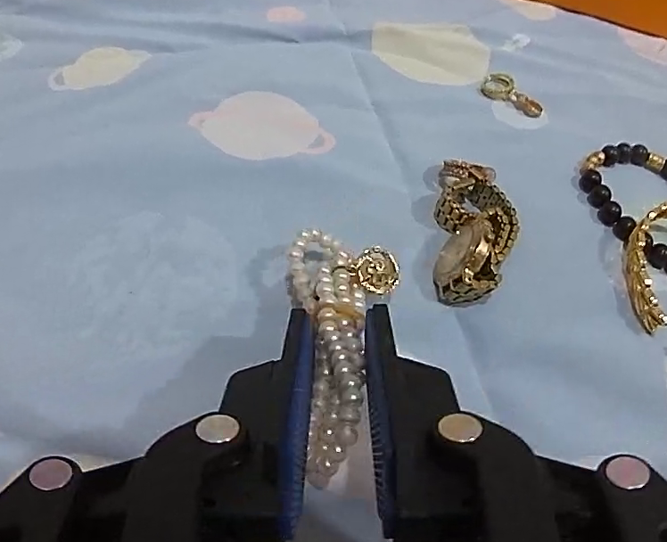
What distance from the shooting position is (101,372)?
13.7 centimetres

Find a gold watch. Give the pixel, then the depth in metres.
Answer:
[472,249], 0.154 metres

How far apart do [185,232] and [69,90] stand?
0.303 ft

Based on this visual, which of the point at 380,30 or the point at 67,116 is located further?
the point at 380,30

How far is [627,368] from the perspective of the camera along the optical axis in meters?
0.149

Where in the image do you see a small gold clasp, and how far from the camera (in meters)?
[505,90], 0.216 meters

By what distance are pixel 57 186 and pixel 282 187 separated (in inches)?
3.08

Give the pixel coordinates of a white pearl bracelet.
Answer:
(333, 360)

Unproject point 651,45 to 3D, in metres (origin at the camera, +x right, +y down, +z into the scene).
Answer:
(0.188, -0.125, 0.262)

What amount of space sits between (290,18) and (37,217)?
149mm

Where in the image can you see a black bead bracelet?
(628,195)

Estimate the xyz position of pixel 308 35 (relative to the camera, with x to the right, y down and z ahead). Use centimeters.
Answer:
(-1.1, -10.5, 22.9)

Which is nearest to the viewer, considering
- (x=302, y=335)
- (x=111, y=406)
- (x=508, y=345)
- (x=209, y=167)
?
(x=302, y=335)

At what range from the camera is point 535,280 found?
16.5 centimetres

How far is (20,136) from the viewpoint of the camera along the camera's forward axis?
181 millimetres

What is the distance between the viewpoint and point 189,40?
0.723 feet

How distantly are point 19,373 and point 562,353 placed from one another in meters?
0.154

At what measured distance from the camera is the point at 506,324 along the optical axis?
0.156 meters

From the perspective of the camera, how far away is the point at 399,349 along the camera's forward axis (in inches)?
5.88

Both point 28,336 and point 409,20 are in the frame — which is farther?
point 409,20

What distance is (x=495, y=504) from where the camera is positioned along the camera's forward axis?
0.204ft
